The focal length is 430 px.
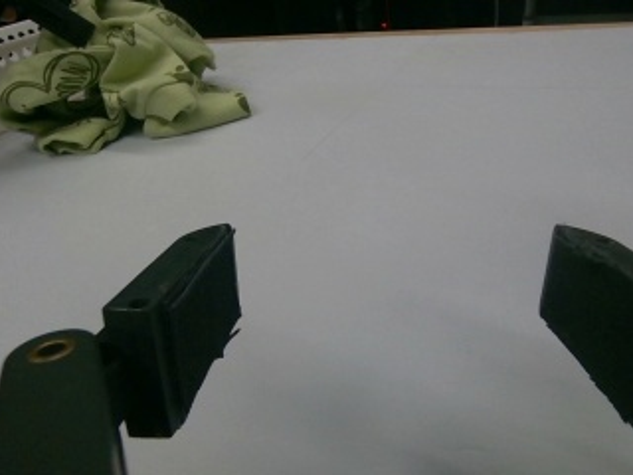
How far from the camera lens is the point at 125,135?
39.3 cm

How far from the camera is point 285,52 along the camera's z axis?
0.522 m

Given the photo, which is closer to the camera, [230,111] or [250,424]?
[250,424]

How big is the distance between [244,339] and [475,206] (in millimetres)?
130

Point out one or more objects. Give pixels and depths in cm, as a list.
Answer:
- garment [121, 74]: 36.7 cm

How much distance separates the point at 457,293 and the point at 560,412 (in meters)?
0.058

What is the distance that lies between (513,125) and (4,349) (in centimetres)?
30.5

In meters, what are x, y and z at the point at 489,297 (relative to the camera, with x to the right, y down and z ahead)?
(0.070, 0.024, 0.168)

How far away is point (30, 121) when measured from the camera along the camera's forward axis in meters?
0.387

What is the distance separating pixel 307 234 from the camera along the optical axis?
0.739 ft

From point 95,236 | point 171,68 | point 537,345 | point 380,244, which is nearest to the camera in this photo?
point 537,345

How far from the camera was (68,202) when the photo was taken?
30.9 centimetres

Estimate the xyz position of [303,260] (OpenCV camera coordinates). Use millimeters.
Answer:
(-6, 11, 210)

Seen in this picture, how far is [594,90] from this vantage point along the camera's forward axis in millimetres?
293

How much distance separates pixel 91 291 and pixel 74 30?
0.243 metres

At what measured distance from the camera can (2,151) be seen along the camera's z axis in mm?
421

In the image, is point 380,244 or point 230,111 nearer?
point 380,244

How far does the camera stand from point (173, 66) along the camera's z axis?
0.361 meters
